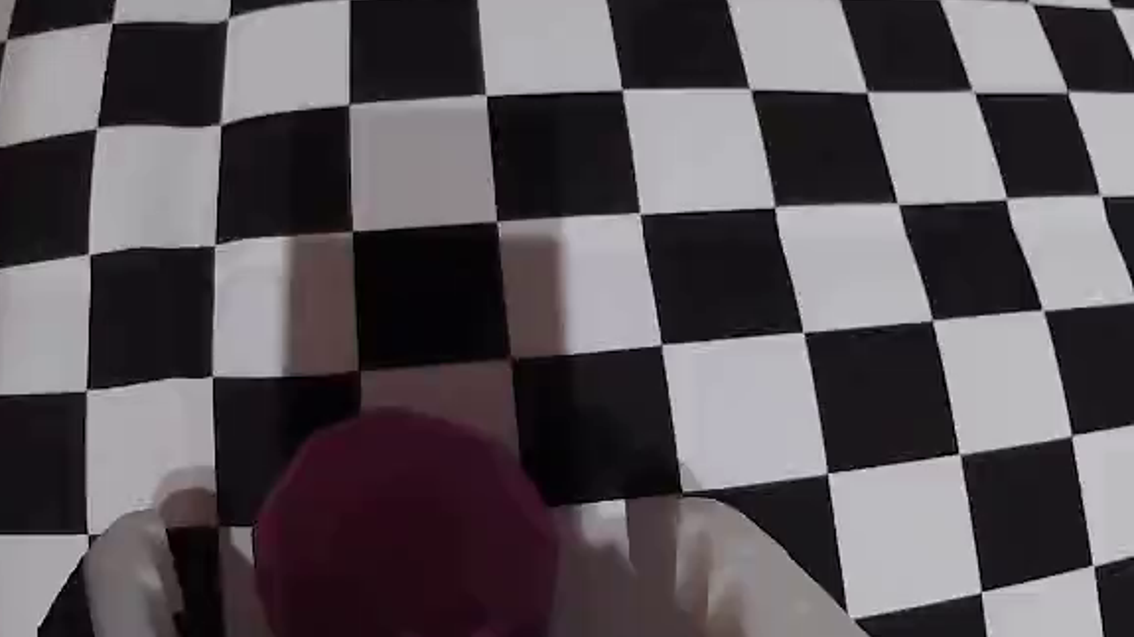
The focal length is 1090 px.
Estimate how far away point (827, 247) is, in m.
0.154
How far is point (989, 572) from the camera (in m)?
0.140
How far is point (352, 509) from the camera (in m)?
0.109
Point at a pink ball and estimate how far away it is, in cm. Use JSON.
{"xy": [405, 563], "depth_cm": 10.7}
